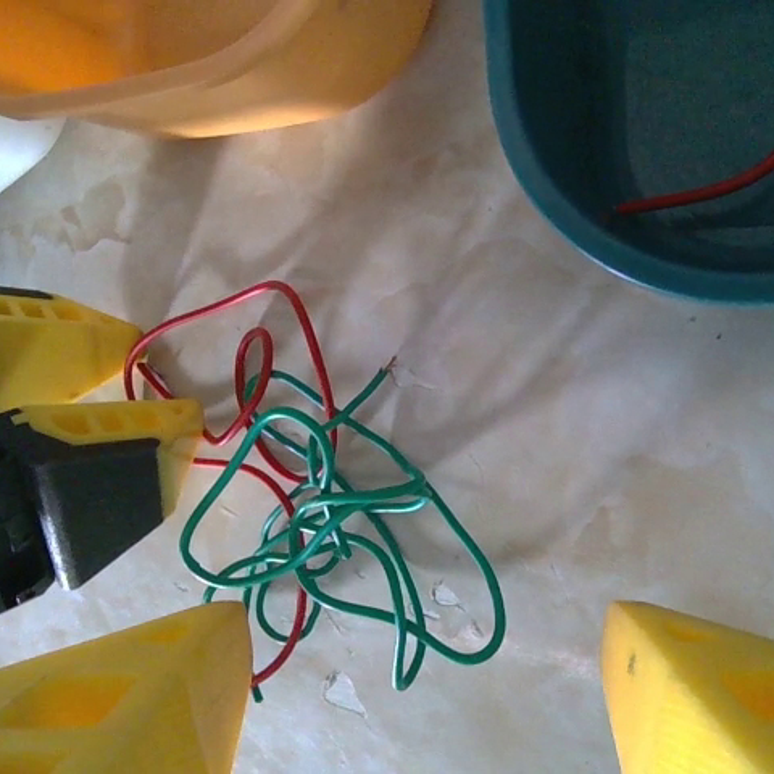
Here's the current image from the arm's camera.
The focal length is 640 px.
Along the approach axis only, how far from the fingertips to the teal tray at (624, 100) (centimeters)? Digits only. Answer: 11.9
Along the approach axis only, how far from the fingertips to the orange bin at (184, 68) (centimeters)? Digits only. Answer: 10.7
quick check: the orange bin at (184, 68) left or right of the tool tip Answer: left
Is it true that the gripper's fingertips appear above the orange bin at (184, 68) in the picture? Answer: no
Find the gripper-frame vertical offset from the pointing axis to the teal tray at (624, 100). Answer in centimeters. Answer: up: 7.0
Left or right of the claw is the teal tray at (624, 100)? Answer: right
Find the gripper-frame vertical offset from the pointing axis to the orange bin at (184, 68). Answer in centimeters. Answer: up: 7.7
